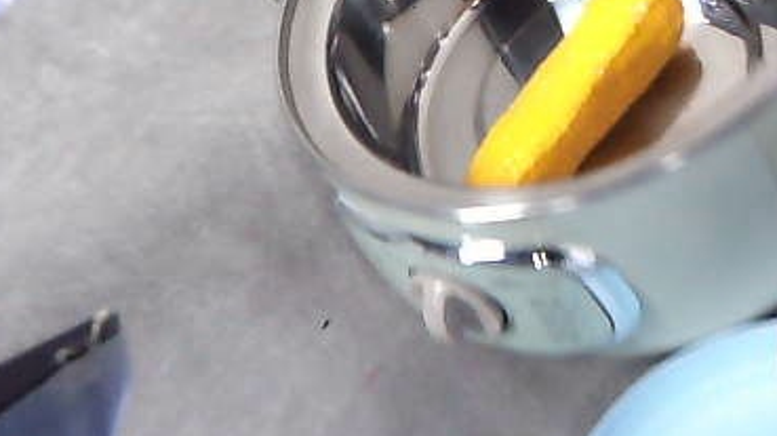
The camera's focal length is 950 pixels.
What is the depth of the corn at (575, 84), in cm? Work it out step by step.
Physical size ≈ 4.2 cm
Endpoints: (543, 60), (622, 119)
Size in pixels = √((622 - 543)² + (119 - 60)²) = 99 px
Distance from the camera = focal length × physical size / size in pixels = 950 × 4.2 / 99 = 40.3 cm
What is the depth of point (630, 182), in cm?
29.3
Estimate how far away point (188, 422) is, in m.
0.481
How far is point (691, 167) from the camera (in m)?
0.292
